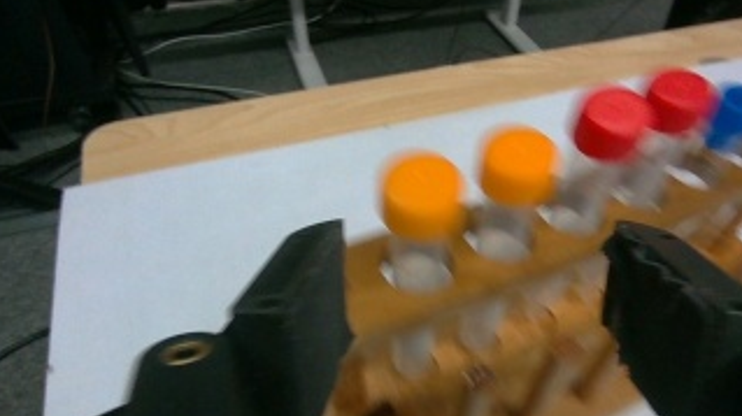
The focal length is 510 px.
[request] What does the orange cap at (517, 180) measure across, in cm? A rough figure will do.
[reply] 2 cm.
